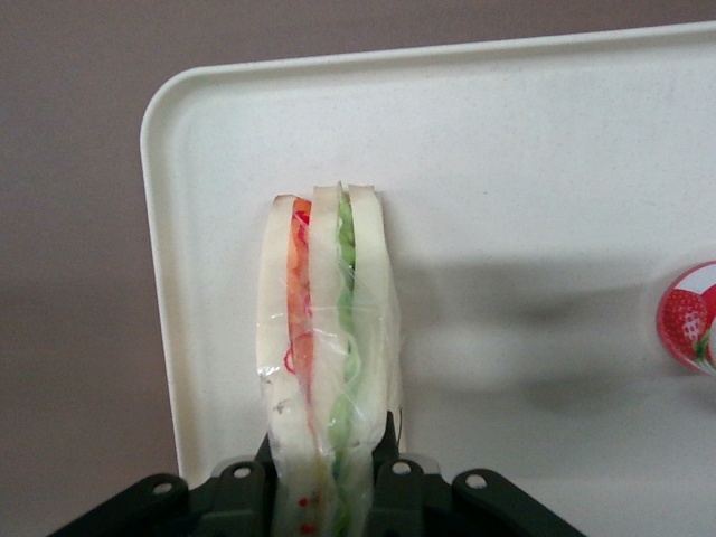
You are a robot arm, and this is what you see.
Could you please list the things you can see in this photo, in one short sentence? I can see a sandwich between black gripper fingers, an off-white tray, and part of a round item with a strawberry design on a brownish surface.
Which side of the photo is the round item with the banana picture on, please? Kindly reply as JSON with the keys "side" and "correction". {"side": "right", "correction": "The round item shows strawberries, not bananas."}
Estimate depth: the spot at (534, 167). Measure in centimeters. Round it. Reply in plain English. Its depth is about 19 cm.
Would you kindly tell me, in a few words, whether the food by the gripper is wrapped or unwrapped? Wrapped in clear plastic.
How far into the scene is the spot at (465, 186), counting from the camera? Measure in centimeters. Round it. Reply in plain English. About 19 cm.
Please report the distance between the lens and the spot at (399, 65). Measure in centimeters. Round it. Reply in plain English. Estimated at 19 cm.
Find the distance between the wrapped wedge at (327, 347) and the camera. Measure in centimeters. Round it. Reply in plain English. The depth is 12 cm.
